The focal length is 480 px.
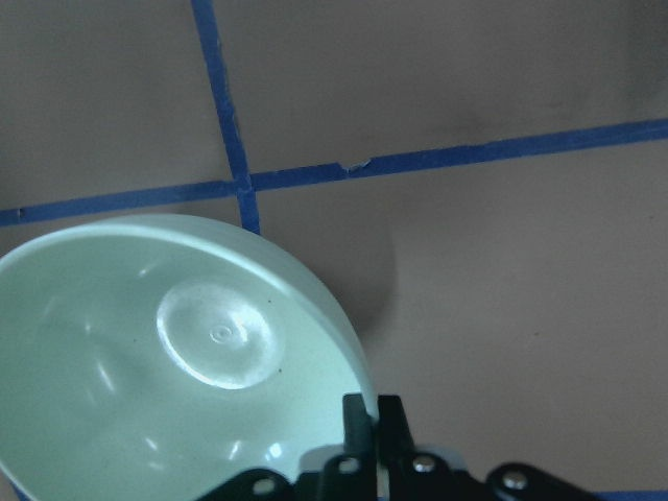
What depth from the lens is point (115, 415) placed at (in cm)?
20.2

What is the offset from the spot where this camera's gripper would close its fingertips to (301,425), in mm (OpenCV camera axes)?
(-27, 17, 49)

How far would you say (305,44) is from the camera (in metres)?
0.231

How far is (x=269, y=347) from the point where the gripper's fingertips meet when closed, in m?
0.081

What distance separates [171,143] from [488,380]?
0.738ft

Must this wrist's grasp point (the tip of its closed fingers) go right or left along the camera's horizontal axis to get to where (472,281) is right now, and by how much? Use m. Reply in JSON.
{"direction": "right", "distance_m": 0.063}

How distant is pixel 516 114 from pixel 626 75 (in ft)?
0.164

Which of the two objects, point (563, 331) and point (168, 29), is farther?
point (563, 331)

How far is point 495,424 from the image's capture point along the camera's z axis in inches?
11.82

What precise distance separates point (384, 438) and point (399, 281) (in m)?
0.146

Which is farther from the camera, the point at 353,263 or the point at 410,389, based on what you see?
the point at 410,389

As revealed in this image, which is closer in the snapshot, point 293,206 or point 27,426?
point 27,426

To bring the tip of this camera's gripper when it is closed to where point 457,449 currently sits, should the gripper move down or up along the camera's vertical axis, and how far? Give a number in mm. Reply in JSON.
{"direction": "down", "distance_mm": 69}

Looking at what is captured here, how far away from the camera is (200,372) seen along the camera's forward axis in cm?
23.2

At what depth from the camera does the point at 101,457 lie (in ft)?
0.626

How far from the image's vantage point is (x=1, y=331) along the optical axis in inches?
7.13

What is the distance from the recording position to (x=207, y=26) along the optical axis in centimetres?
23.3

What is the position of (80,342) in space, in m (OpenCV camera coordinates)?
(-0.103, 0.037, 0.195)

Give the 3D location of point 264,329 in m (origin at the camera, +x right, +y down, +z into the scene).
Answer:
(-0.033, 0.036, 0.226)

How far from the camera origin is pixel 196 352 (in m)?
0.230

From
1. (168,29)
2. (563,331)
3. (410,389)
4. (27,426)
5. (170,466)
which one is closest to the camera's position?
(27,426)

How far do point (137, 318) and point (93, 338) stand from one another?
19 millimetres

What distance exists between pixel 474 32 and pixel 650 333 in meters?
0.188

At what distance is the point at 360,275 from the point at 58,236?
0.153 m

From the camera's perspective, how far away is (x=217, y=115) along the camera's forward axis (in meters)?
0.248

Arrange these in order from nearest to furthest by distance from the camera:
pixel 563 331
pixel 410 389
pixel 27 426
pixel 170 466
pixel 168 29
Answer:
pixel 27 426 < pixel 170 466 < pixel 168 29 < pixel 563 331 < pixel 410 389

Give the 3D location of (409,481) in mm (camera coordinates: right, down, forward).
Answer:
(17, 51, 108)
